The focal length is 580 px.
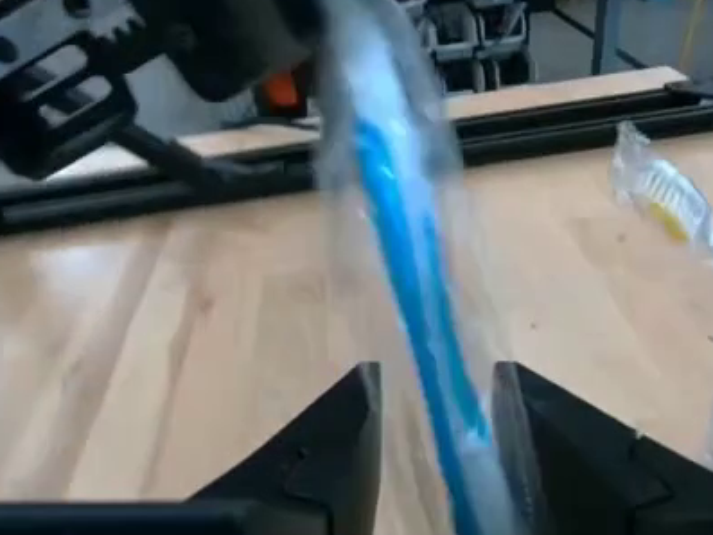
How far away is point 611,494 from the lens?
60 mm

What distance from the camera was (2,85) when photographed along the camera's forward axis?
0.144m

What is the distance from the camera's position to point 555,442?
7.4 cm

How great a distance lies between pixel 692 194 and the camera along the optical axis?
7.25 inches

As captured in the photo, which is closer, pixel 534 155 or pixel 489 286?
pixel 489 286

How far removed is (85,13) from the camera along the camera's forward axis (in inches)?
5.48

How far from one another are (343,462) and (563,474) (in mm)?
29

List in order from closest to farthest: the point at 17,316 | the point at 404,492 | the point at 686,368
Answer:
1. the point at 404,492
2. the point at 686,368
3. the point at 17,316

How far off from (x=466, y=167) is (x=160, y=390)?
0.332 metres

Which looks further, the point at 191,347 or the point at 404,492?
the point at 191,347

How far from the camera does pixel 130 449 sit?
0.324 metres

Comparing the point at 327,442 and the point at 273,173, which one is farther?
the point at 273,173

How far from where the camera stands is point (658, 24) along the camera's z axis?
135.09 inches

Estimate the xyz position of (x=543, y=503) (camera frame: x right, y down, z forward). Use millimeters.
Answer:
(26, 33, 79)

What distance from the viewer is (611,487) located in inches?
2.37

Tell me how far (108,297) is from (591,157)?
432 millimetres

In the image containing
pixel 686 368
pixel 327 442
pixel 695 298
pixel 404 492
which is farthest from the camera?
pixel 695 298

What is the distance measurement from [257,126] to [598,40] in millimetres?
2114

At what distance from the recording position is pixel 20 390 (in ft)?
1.243

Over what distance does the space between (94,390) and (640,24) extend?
3.968m

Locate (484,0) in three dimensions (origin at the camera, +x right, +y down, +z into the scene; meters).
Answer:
(0.428, -0.890, 1.940)

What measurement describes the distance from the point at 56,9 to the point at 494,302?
303 mm

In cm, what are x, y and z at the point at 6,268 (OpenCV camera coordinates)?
(-30.4, 0.1, 51.4)
